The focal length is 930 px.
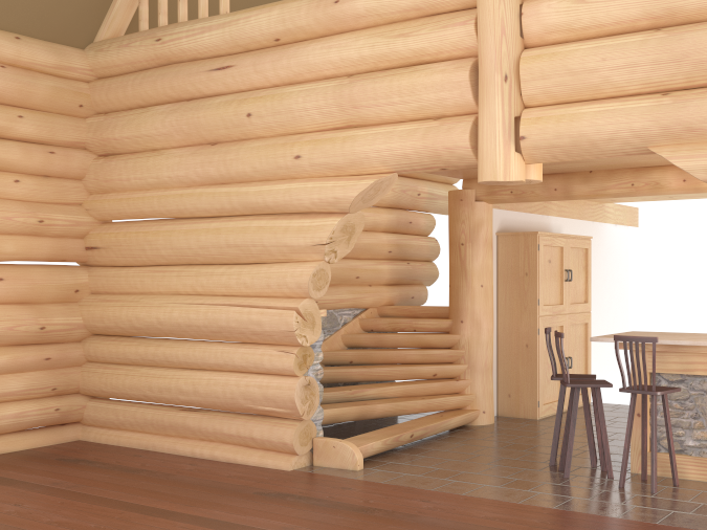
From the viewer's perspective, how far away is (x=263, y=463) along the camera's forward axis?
8.90 m

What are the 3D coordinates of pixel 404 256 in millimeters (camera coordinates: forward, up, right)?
(12558, 119, 696)

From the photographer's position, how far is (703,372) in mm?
8156

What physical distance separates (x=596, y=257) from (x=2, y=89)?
370 inches

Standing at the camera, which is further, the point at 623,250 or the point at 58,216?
the point at 623,250

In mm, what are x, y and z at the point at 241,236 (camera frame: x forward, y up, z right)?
(9227, 283, -1106)

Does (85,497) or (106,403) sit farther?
(106,403)

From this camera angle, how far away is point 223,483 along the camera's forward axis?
27.0 feet

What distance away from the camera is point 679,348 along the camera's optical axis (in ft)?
27.0

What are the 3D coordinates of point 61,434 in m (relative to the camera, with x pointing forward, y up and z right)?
(10.34, -1.88, -3.24)

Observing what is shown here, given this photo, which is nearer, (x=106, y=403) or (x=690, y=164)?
(x=690, y=164)

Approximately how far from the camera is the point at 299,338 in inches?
345

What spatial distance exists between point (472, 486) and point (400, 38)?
156 inches

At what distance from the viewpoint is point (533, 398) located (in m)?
11.8

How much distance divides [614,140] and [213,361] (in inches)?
180

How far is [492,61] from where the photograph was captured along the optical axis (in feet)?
24.5

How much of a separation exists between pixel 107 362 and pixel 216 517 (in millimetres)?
3897

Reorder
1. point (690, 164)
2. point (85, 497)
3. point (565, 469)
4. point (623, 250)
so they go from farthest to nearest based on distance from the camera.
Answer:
1. point (623, 250)
2. point (565, 469)
3. point (85, 497)
4. point (690, 164)

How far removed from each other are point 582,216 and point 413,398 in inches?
209

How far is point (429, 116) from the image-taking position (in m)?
8.07

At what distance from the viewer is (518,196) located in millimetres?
11106

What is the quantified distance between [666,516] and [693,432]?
5.12 feet

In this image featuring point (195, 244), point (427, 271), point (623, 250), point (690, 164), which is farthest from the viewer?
point (623, 250)
